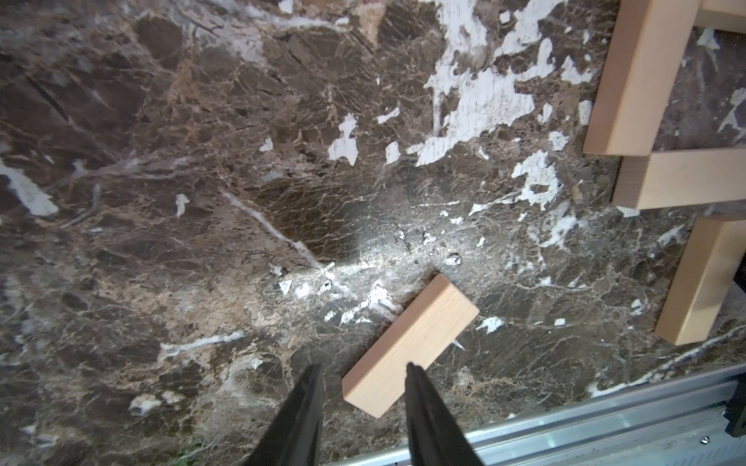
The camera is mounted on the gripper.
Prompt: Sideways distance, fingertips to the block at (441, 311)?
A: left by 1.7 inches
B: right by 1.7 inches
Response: B

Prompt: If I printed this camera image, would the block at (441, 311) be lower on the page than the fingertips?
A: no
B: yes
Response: A

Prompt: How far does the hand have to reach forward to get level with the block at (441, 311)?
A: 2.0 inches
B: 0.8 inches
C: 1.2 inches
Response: A

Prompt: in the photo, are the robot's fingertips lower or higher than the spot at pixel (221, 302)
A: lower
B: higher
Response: A

